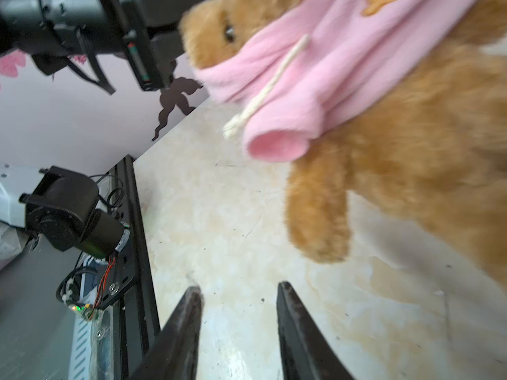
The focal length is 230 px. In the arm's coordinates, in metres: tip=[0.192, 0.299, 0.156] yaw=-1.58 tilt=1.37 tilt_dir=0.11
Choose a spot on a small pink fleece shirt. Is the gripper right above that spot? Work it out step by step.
Small pink fleece shirt: pixel (362, 52)
Where the gripper would land: (324, 369)
Error right in the picture ≈ 0.084 m
Error up in the picture ≈ 0.074 m
Picture right, in the arm's axes = (cos(yaw), sin(yaw)) = (cos(-1.58), sin(-1.58)) = (-0.009, -1.000)
Picture up, in the arm's axes = (-sin(yaw), cos(yaw)) = (1.000, -0.009)
Move = error right · picture right + error up · picture up = 0.084 · (-0.009, -1.000) + 0.074 · (1.000, -0.009) = (0.073, -0.085) m
Goal = tip + move = (0.192, 0.299) + (0.073, -0.085) = (0.265, 0.214) m
Distance to move = √(0.073² + (-0.085)²) = 0.112 m
Lined up (within 0.02 m)? 0.112 ≥ 0.02, so no
